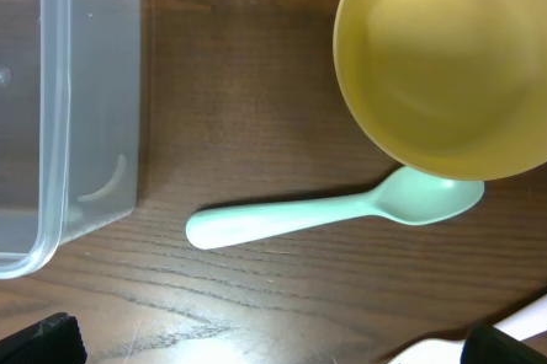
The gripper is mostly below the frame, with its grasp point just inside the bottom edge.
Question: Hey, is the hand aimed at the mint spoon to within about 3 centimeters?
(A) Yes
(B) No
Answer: (B)

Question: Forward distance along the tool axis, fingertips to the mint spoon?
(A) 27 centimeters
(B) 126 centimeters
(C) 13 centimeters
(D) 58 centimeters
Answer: (C)

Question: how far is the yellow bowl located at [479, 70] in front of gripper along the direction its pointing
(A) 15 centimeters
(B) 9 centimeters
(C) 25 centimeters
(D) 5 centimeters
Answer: (A)

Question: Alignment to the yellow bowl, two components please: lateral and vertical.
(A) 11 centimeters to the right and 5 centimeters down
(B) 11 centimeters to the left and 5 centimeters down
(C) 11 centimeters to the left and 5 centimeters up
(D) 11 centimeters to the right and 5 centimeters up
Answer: (D)

